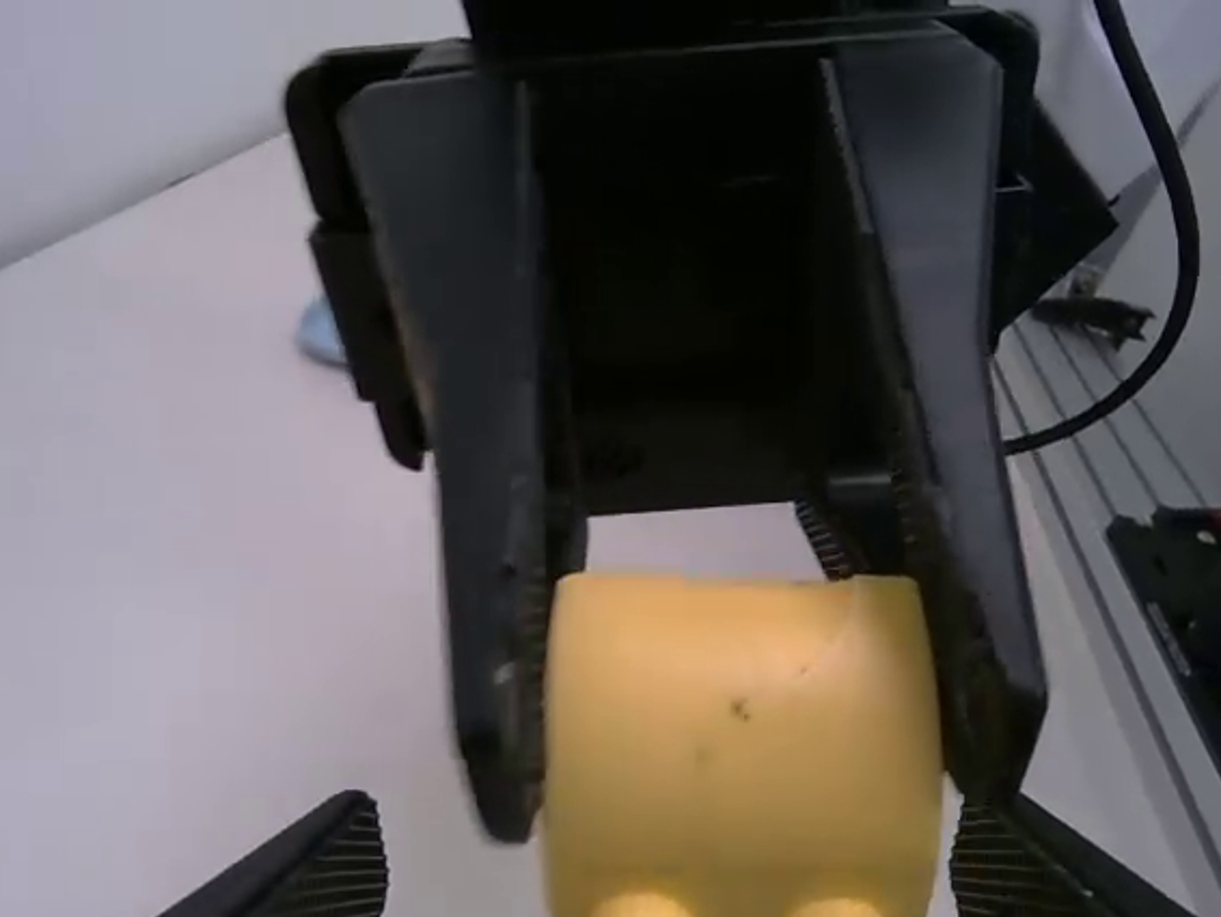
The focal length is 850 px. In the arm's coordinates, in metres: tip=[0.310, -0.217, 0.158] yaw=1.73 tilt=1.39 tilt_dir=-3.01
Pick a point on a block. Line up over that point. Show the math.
Block: pixel (741, 747)
Where the gripper would land: (672, 831)
Gap right in the picture: about 0.000 m
Gap up in the picture: about -0.014 m (measured parallel to the ground, though from here the point appears above the landing spot)
Picture right, in the arm's axes = (cos(yaw), sin(yaw)) = (cos(1.73), sin(1.73)) = (-0.159, 0.987)
Picture up, in the arm's axes = (-sin(yaw), cos(yaw)) = (-0.987, -0.159)
Move = gap right * picture right + gap up * picture up = 0.000 * (-0.159, 0.987) + (-0.014) * (-0.987, -0.159) = (0.014, 0.002) m
Target = tip + move = (0.310, -0.217) + (0.014, 0.002) = (0.324, -0.215) m
Length of the move = sqrt(0.014^2 + 0.002^2) = 0.014 m
Lined up before the move (within 0.02 m)? 0.014 < 0.02, so yes
